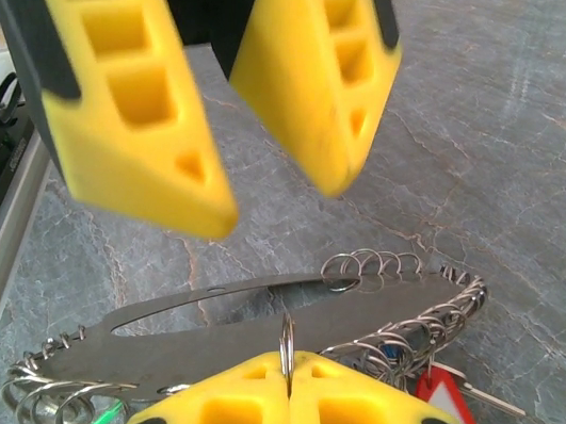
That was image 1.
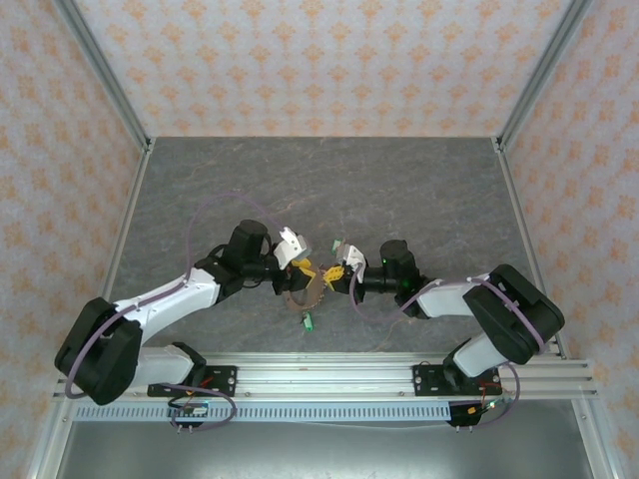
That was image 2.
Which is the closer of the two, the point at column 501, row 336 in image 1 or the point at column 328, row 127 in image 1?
That's the point at column 328, row 127 in image 1.
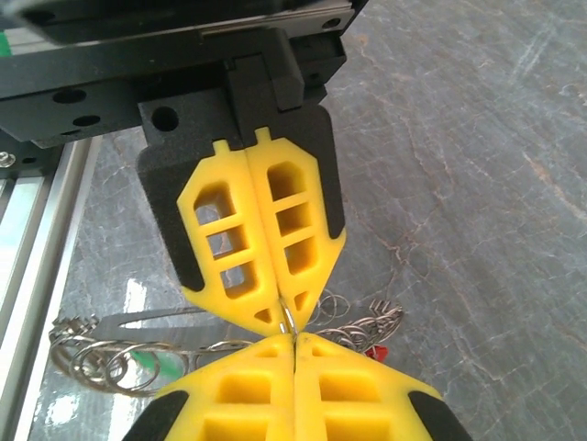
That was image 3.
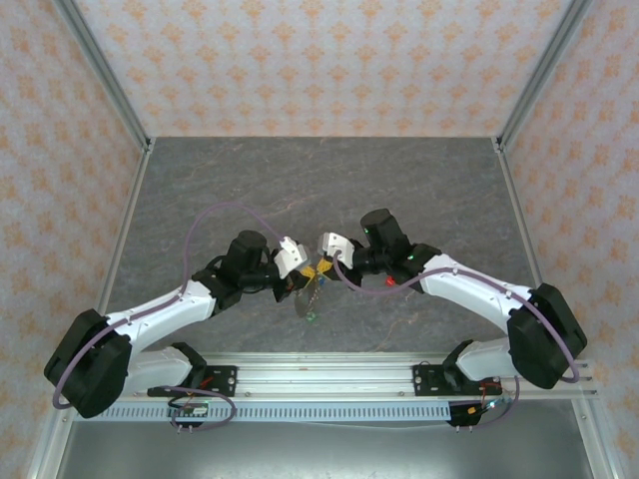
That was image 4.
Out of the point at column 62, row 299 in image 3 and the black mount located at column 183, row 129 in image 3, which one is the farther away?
The point at column 62, row 299 in image 3 sits farther back.
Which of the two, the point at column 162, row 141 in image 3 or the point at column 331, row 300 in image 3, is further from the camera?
The point at column 331, row 300 in image 3, it's more distant.
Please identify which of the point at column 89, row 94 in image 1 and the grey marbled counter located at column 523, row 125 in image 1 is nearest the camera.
Looks like the point at column 89, row 94 in image 1.
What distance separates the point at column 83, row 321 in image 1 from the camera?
The depth is 228 mm.
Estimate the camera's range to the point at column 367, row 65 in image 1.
I'd estimate 103 mm.
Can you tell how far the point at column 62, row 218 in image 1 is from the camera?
Maybe 297 mm.
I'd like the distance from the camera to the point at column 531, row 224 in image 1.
That's 236 mm.
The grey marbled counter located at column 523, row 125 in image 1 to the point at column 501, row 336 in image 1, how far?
About 188 mm.
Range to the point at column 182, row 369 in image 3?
Its depth is about 223 mm.
